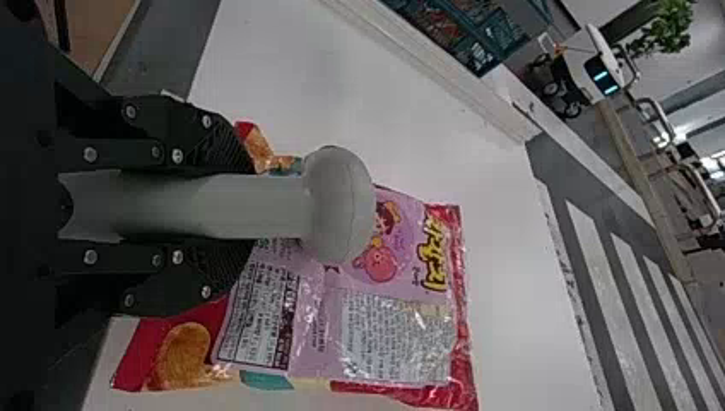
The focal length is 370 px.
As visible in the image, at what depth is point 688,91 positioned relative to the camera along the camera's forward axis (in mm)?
11556

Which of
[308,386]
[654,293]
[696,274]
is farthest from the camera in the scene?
[696,274]

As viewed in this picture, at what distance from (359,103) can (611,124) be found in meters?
7.400

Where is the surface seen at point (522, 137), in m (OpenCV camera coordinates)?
(0.302, -0.130, 0.727)

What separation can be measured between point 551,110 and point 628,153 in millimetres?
2862

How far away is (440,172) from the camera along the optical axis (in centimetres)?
48.6

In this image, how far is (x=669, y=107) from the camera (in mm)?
11968

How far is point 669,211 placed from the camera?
629.0 centimetres

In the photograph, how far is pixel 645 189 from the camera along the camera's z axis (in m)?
5.838

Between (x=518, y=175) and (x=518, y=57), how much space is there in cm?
421.8

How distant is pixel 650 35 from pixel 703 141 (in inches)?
286.03

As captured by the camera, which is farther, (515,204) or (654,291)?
(654,291)

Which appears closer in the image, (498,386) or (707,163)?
(498,386)

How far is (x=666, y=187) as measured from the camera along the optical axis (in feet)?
22.904

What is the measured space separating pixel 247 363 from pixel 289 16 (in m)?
0.368

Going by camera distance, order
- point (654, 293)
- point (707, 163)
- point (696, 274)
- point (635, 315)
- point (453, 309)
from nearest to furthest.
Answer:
point (453, 309), point (635, 315), point (654, 293), point (696, 274), point (707, 163)

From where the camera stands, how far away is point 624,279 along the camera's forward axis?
341.6cm

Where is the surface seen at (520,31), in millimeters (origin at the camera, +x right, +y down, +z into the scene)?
(255, -288, 618)

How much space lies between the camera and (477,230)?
484 millimetres

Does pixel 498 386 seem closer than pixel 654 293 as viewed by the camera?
Yes

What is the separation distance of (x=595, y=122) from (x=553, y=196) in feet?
12.027

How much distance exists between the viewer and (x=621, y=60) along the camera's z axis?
23.284ft

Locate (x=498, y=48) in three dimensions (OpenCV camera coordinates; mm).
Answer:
(222, -265, 631)
